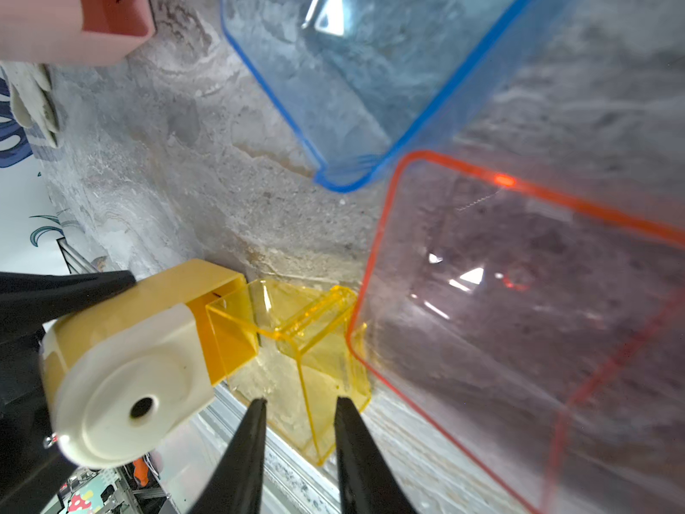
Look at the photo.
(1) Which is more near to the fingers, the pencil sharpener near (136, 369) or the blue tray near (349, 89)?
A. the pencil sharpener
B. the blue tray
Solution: A
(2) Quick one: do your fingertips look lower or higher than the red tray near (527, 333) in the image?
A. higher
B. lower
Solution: B
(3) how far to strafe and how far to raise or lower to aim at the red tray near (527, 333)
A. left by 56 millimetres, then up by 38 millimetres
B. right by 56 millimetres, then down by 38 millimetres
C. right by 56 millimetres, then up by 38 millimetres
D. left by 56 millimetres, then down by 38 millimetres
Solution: C
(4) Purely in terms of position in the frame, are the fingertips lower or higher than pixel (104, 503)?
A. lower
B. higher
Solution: B
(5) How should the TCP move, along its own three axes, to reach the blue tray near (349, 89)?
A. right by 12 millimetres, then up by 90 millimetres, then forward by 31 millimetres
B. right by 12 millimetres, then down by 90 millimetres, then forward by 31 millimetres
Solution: A
